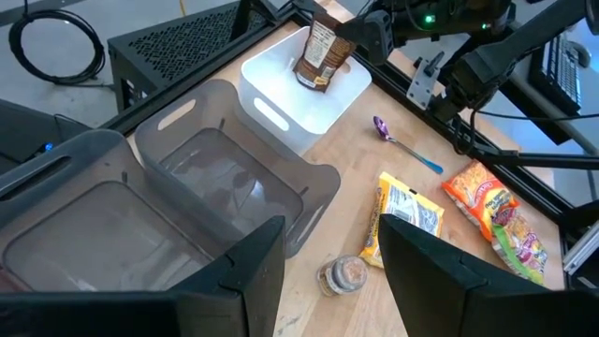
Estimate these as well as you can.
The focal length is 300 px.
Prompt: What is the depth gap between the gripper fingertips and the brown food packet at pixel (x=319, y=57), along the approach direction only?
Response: Looks like 42.0 cm.

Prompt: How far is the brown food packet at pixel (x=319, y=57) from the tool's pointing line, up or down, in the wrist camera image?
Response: Nudge it 6.2 cm up.

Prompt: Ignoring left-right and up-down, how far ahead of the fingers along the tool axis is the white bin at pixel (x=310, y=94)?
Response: 44.3 cm forward.

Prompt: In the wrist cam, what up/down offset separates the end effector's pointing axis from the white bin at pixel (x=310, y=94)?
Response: Just 0.2 cm up.

